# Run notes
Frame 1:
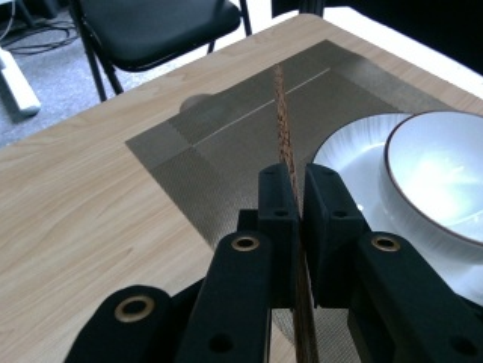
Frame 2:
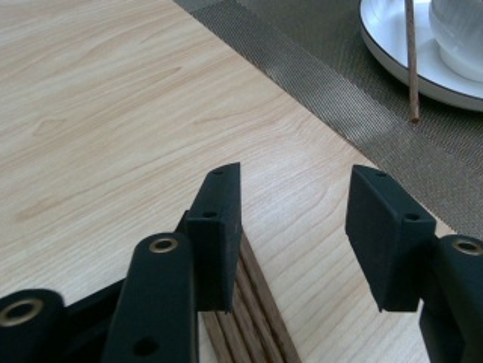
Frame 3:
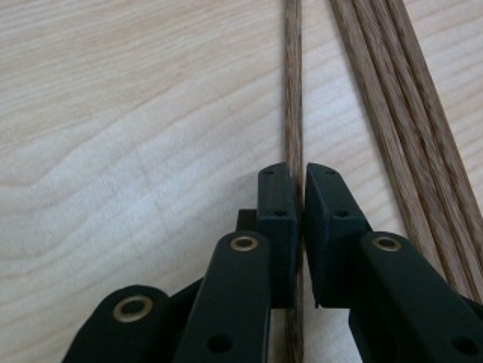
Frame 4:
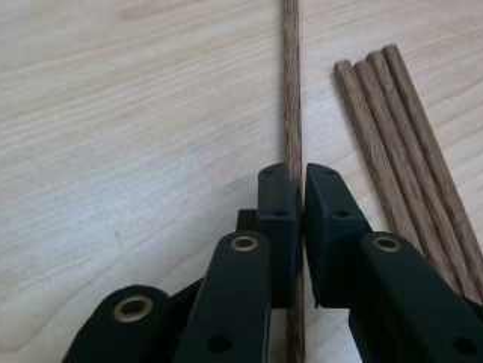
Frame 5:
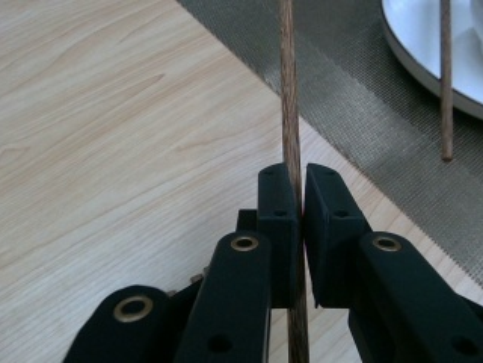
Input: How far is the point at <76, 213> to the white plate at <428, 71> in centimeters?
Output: 20.7 centimeters.
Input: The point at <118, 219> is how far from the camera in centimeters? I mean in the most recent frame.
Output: 17.7 centimeters.
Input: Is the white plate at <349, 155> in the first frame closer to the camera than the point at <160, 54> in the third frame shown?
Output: Nope.
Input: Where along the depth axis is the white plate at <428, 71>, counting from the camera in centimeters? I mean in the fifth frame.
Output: 17.6 centimeters.
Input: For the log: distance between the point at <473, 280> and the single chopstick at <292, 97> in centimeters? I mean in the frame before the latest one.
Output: 9.0 centimeters.
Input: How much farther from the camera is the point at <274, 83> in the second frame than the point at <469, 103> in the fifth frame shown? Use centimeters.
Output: 8.9 centimeters.
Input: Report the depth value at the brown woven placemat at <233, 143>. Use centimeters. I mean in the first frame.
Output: 33.3 centimeters.
